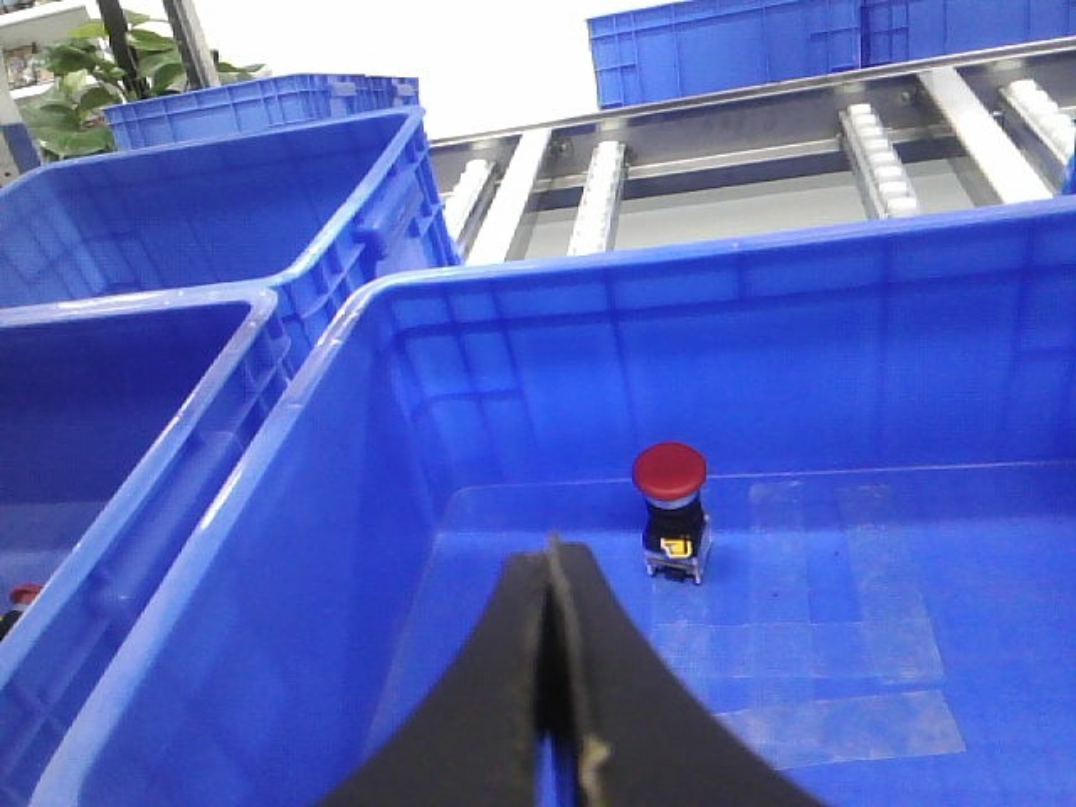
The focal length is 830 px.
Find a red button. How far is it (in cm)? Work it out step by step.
Pixel: (669, 469)
Edge pixels: (634, 471), (705, 471)
Span in the image = 705 - 634 = 71 px
Real span: about 3.6 cm
Distance = focal length * real span / span in the image = 830 * 3.6 / 71 = 42.1 cm
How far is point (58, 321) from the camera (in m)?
0.525
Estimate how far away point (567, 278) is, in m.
0.449
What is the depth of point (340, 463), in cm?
41.5
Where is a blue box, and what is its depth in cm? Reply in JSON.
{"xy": [137, 399], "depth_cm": 55.6}
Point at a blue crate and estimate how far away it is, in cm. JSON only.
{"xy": [256, 105], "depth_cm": 151.7}
